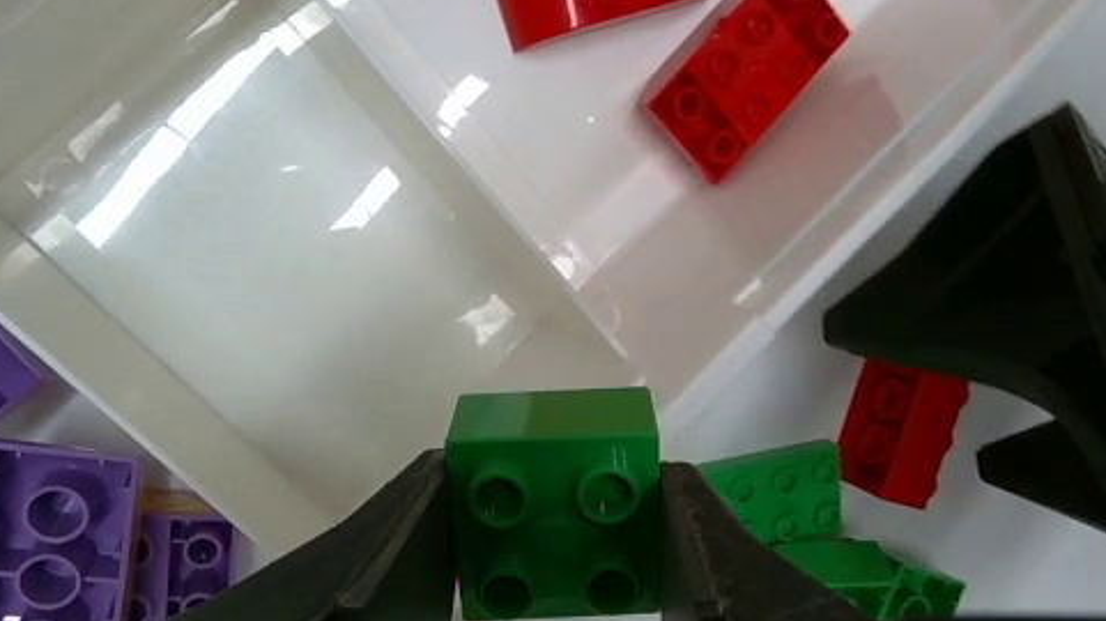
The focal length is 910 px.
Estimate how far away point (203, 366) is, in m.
0.24
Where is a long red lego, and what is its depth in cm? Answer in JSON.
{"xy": [902, 408], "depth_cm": 29.6}
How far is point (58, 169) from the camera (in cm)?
22.0
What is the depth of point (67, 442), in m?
0.23
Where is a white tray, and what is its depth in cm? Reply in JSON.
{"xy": [233, 148], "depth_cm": 23.3}
